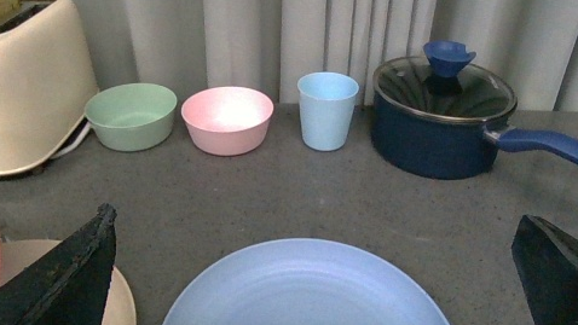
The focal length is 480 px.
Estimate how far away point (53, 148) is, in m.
0.573
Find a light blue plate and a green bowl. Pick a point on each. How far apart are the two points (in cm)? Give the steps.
Light blue plate: pixel (290, 320), depth ≈ 39.3 cm
Green bowl: pixel (145, 102), depth ≈ 67.7 cm
Gap in the image plane ≈ 27.1 cm
Depth gap = 67.7 - 39.3 = 28.4 cm
Straight-line distance = sqrt(gap in the image plane^2 + depth gap^2) = sqrt(27.1^2 + 28.4^2) = 39.3 cm
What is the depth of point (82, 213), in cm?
50.9
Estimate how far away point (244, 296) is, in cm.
41.0
